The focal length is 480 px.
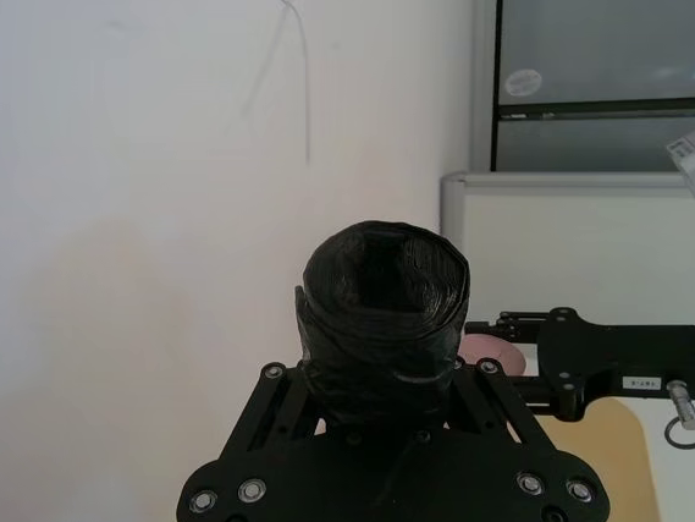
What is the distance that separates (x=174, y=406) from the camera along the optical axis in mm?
252

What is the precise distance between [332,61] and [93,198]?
0.240 metres

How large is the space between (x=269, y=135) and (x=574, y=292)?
666 mm

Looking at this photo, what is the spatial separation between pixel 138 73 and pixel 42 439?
0.151 meters

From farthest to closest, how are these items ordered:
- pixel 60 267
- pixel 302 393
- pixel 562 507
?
1. pixel 60 267
2. pixel 302 393
3. pixel 562 507

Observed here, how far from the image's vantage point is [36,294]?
17.5 cm

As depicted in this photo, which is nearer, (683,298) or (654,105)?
(683,298)

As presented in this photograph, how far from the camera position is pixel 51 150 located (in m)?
0.176

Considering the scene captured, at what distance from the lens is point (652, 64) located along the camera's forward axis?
94.9 cm

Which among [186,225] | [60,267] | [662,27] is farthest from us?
[662,27]

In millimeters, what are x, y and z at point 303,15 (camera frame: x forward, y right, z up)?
(324, -29, 165)

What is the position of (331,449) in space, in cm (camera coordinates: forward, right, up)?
(11.5, -0.4, -4.5)

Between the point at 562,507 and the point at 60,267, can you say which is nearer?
the point at 562,507

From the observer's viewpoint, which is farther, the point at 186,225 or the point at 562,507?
the point at 186,225

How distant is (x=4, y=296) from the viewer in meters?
0.165

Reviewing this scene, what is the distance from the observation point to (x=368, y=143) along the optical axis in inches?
18.62

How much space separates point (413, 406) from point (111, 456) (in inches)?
6.29

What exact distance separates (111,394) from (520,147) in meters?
1.039

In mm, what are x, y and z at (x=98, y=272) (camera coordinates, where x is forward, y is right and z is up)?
(200, -102, -5)

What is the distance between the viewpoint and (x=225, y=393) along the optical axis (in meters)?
0.296

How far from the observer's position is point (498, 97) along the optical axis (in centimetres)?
104.9

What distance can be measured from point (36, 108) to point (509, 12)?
1.046 m

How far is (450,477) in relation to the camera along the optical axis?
0.107 metres
